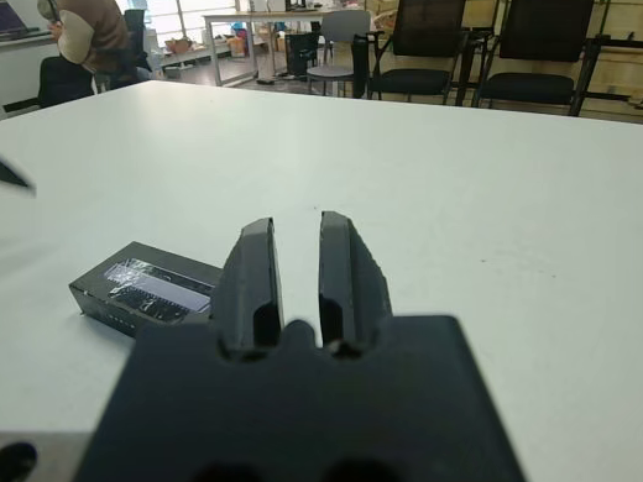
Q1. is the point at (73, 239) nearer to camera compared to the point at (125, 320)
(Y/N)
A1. N

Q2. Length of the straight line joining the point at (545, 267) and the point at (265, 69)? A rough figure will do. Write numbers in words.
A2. four hundred thirteen centimetres

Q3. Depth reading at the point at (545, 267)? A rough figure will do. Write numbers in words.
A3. twenty-seven centimetres

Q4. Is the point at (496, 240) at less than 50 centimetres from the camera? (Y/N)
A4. Y

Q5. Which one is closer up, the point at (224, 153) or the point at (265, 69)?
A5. the point at (224, 153)

